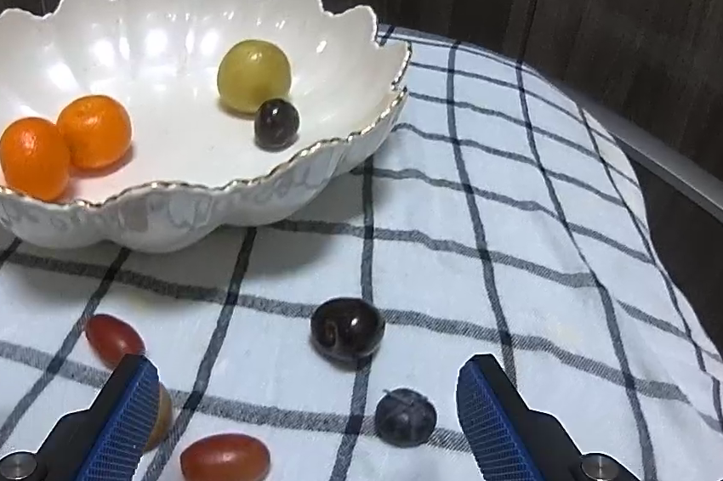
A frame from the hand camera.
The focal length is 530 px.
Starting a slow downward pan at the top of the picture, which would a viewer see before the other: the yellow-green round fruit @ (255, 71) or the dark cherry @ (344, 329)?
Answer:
the yellow-green round fruit
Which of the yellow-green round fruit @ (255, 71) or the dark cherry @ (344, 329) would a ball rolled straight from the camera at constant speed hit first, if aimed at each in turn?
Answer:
the dark cherry
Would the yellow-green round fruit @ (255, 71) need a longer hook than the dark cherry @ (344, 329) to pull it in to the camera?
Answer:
yes
